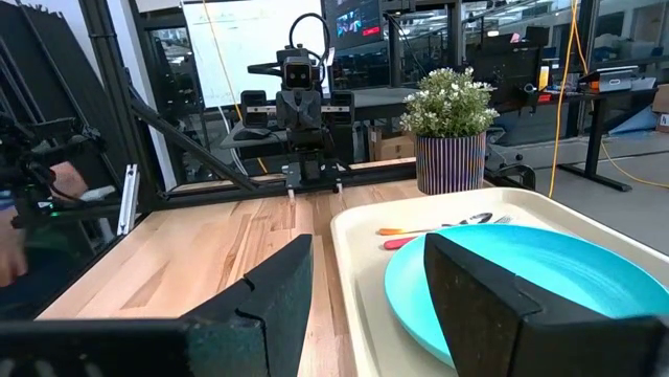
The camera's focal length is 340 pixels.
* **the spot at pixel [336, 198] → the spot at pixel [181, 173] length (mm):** 3115
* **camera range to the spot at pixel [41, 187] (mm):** 696
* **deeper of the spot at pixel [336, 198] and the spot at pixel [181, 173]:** spot at pixel [181, 173]
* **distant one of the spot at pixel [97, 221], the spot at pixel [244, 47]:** spot at pixel [244, 47]
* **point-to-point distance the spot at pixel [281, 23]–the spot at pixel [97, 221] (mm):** 2593
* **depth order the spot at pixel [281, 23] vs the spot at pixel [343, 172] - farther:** spot at pixel [281, 23]
